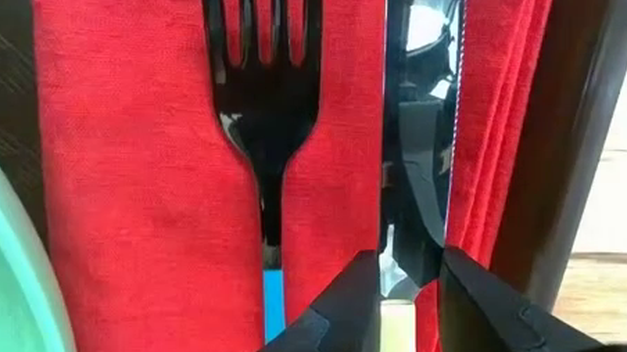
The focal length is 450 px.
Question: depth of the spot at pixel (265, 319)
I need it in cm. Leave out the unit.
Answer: 13.0

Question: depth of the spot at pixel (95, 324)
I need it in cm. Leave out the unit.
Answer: 13.2

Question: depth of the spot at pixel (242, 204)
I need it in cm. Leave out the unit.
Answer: 12.4

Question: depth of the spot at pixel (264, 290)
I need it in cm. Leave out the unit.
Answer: 12.8

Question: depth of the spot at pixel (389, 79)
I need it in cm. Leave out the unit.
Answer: 9.2

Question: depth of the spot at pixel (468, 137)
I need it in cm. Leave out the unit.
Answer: 11.6

